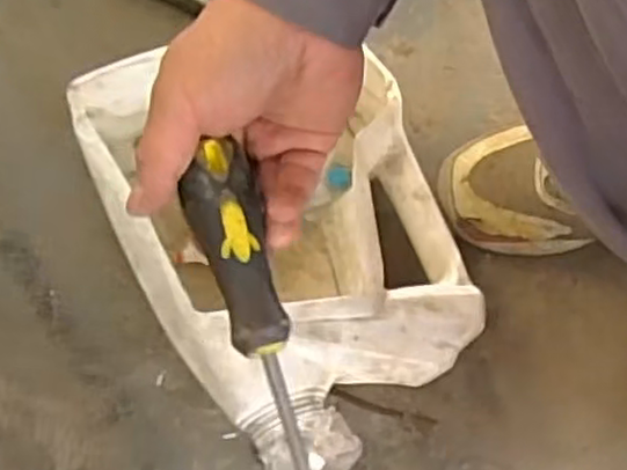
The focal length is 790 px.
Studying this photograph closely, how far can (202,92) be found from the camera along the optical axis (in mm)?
347

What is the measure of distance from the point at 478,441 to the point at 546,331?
97mm

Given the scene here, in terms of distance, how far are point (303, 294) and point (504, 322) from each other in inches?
6.06

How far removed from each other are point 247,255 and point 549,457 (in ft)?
0.974

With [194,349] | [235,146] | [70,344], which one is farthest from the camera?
[70,344]

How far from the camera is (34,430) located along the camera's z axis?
0.598m

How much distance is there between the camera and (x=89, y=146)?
0.555m

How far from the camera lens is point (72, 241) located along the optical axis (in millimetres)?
654

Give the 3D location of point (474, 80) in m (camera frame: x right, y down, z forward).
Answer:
(0.137, -0.130, 0.661)

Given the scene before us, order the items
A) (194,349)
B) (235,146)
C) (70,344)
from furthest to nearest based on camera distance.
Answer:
(70,344)
(194,349)
(235,146)

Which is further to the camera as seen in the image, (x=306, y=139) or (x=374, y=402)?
(x=374, y=402)

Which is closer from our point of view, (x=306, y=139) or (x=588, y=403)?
(x=306, y=139)

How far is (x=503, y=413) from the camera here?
0.554 metres

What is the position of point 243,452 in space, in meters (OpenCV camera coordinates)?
(-0.046, 0.152, 0.562)

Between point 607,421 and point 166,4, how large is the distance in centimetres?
50.0

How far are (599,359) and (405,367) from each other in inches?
6.12

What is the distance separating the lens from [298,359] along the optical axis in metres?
0.513

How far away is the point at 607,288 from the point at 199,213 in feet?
1.129

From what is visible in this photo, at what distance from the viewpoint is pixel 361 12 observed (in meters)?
0.349

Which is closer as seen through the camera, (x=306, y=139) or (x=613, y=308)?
(x=306, y=139)

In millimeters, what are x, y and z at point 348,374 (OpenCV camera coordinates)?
(25, 94, 531)

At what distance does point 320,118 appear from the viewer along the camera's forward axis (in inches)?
15.03

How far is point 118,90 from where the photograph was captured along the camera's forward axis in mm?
608
